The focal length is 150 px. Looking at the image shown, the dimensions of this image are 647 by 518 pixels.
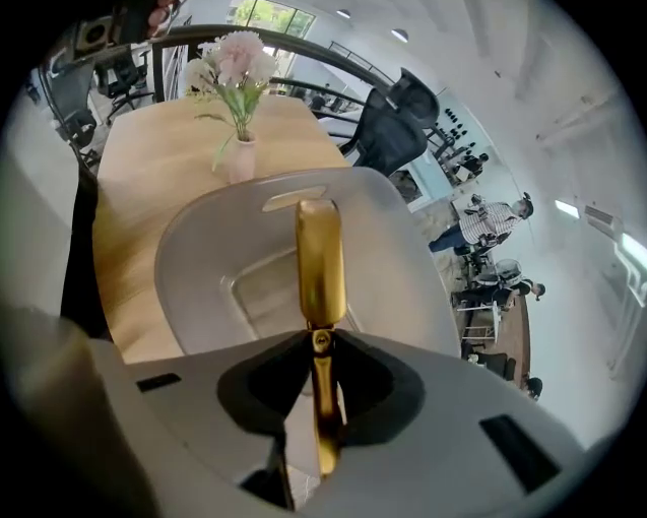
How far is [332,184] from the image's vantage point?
169mm

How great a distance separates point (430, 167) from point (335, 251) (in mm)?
1789

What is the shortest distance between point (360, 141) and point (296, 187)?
96.0 centimetres

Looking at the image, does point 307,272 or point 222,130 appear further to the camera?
point 222,130

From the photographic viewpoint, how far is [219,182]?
12.16 inches

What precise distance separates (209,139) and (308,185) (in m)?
0.436

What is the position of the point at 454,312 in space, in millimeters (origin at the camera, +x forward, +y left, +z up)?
(2311, -2486, -1024)

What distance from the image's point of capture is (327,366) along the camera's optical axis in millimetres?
73

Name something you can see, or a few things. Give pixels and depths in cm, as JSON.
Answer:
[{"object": "gold bar", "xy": [321, 264], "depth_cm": 7.4}]

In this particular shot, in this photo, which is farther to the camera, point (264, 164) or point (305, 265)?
point (264, 164)

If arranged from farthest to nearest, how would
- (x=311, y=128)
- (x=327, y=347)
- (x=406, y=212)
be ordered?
(x=311, y=128), (x=406, y=212), (x=327, y=347)

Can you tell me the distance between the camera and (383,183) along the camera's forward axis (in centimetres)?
18.2

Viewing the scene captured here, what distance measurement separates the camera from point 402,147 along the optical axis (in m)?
0.597

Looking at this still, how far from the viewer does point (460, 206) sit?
3.499m

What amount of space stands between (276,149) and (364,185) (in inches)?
15.03

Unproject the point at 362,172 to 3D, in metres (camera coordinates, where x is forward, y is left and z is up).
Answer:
(0.165, -0.046, 0.103)

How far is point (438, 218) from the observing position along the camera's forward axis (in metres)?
2.897

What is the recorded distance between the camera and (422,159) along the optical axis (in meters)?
1.119
